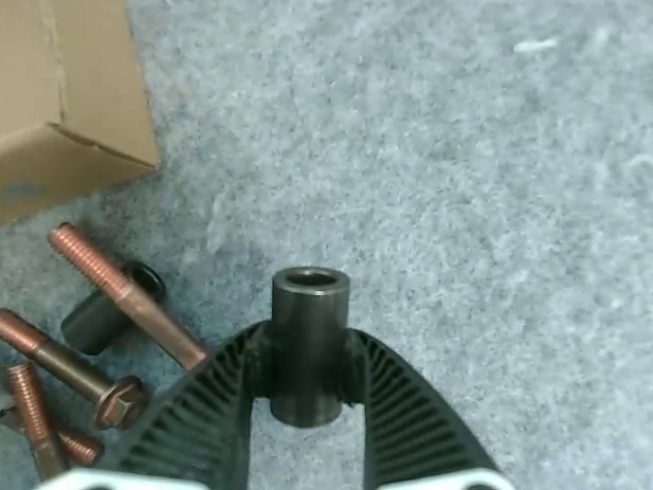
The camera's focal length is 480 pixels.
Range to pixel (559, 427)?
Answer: Its depth is about 14.8 cm.
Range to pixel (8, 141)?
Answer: Its depth is about 13.1 cm.
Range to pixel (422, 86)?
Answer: Its depth is about 16.0 cm.
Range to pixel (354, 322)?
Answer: Its depth is about 16.3 cm.
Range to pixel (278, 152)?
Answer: Its depth is about 17.0 cm.
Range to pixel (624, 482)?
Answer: Its depth is about 14.3 cm.
